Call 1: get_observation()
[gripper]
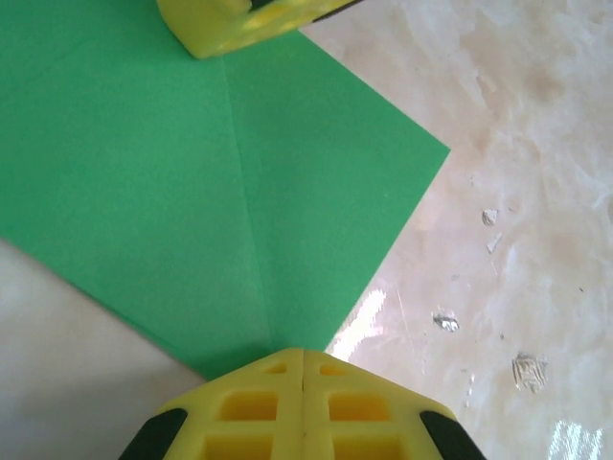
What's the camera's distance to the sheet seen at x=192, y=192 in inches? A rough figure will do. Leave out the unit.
4

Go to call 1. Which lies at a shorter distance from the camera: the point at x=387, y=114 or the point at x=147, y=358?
point at x=147, y=358

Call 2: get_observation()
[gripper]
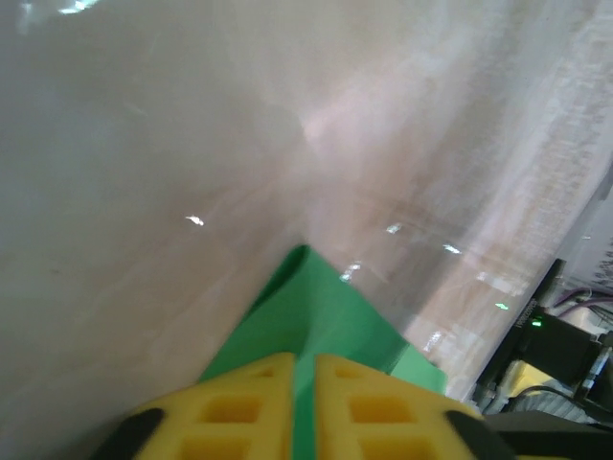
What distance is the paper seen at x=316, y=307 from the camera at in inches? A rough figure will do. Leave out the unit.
4

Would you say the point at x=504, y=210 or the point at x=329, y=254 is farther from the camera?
point at x=504, y=210

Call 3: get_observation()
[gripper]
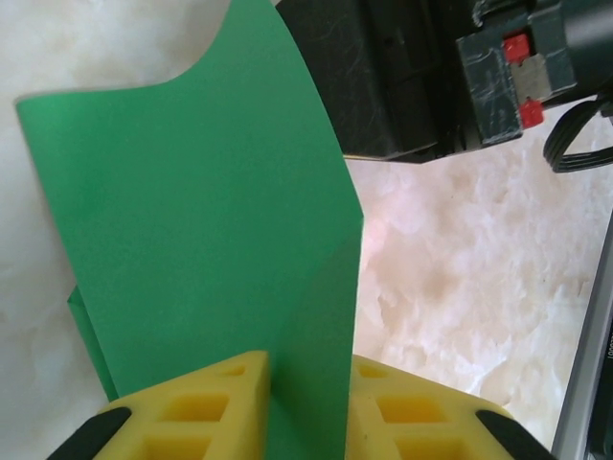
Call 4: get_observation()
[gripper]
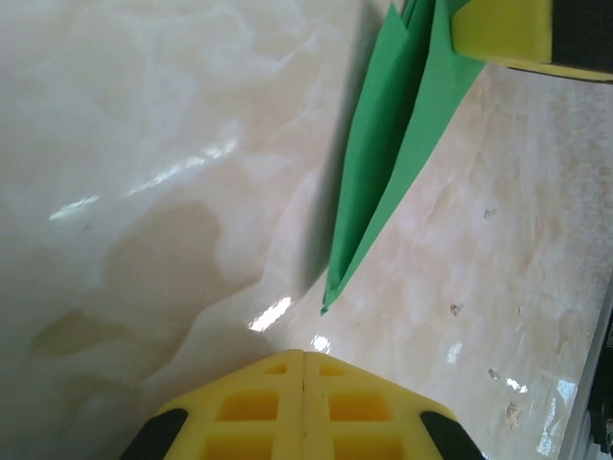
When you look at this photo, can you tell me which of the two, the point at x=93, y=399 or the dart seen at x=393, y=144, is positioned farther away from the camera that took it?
dart seen at x=393, y=144

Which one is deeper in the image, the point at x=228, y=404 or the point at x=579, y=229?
point at x=579, y=229

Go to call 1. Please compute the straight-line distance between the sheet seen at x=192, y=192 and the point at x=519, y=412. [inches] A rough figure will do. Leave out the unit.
5

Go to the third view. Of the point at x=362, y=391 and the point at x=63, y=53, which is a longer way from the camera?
point at x=63, y=53

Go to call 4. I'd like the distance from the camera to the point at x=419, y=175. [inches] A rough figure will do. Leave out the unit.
5

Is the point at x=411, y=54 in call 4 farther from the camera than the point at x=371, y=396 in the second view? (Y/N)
Y

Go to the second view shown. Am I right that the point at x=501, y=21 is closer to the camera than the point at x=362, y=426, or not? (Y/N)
N

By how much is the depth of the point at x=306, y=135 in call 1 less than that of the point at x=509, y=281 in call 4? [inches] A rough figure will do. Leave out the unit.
3

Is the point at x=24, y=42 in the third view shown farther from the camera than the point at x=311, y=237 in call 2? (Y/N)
Y

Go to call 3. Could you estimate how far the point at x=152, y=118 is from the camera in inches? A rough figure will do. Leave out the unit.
5

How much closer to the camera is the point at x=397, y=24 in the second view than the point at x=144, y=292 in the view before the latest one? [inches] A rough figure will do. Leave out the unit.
2

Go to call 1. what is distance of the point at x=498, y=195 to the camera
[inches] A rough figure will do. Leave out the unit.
6

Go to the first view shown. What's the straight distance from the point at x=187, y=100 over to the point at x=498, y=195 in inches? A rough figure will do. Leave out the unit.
5

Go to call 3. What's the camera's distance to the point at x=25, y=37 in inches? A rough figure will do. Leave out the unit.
5

